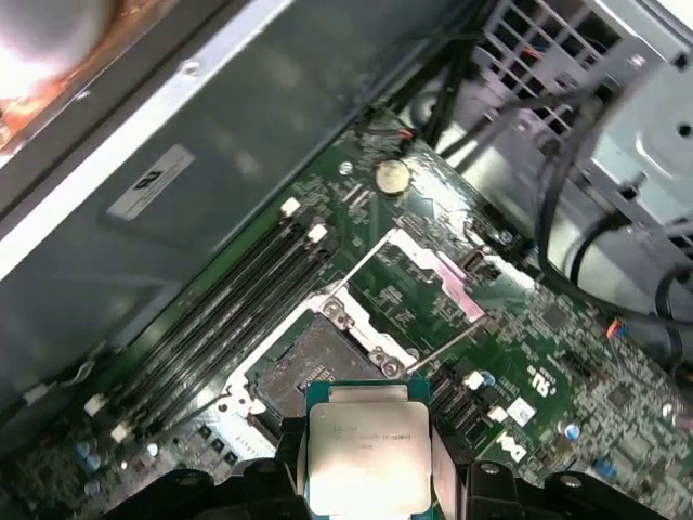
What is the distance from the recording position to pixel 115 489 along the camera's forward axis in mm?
237

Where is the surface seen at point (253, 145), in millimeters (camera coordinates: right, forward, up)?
(-37, 177, 49)

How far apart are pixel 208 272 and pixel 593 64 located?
225 millimetres

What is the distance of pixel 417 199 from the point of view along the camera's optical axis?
25.1cm

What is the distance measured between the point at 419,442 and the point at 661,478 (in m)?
0.19

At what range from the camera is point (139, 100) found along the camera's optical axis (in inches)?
3.90

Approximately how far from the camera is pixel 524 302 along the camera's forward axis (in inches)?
9.74

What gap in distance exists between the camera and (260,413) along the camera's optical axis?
0.24m

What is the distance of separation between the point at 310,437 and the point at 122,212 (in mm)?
98

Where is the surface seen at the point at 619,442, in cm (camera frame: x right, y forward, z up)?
(15.7, 24.2, -10.1)

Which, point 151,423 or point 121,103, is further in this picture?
point 151,423

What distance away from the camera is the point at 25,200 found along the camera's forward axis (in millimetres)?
97

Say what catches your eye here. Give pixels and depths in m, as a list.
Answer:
- thin locking lever (446,345): 0.245 m
- cpu cover (442,273): 0.247 m

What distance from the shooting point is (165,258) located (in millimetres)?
195

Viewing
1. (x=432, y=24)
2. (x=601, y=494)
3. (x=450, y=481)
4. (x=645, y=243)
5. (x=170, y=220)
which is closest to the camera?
(x=601, y=494)

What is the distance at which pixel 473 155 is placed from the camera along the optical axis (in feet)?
0.88

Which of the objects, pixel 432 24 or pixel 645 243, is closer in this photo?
pixel 432 24

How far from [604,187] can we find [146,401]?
0.25m
